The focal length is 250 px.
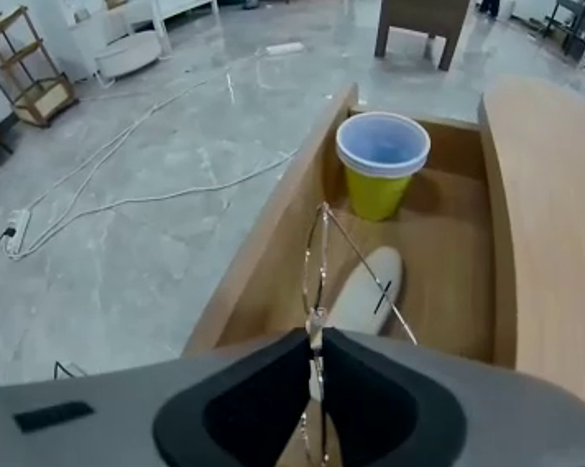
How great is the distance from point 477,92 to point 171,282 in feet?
5.303

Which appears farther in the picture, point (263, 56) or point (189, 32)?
point (189, 32)

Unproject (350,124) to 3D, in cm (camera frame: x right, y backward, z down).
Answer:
(4.8, -18.9, -9.1)

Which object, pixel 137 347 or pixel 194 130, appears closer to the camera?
pixel 137 347

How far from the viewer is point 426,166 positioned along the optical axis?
10.08 inches

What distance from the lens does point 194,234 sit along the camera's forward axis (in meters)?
0.641

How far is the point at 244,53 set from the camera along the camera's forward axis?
4.300ft

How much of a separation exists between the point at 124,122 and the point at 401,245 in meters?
1.280

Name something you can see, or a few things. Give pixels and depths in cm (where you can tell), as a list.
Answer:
- cup [380,166]: 15.8 cm
- open drawer [260,239]

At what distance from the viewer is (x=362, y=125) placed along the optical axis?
7.62 inches

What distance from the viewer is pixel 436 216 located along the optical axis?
22.6cm

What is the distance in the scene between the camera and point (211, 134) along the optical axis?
86.4 centimetres

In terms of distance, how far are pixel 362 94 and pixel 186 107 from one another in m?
0.799

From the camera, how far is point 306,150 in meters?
0.189

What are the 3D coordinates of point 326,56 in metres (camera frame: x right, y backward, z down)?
(0.185, -1.220, -1.034)

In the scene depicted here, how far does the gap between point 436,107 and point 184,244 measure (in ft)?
3.726

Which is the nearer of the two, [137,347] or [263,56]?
[137,347]

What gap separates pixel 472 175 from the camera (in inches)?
9.27
